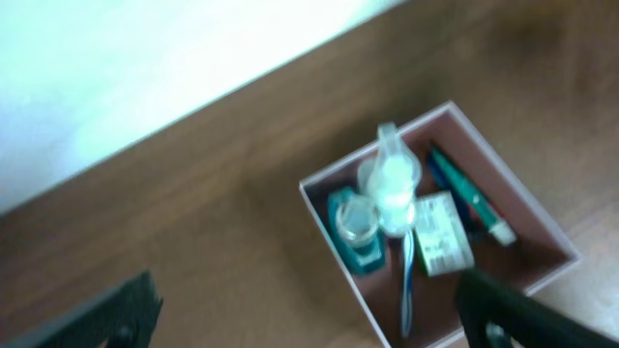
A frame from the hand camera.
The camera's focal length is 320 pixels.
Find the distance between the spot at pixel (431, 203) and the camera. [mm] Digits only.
373
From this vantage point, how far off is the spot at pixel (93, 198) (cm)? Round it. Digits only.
46
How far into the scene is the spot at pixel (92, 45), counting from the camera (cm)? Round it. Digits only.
34
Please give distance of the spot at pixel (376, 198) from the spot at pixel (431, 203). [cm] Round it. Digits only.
13
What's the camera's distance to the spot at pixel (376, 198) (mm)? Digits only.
277
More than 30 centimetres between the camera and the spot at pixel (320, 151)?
yes
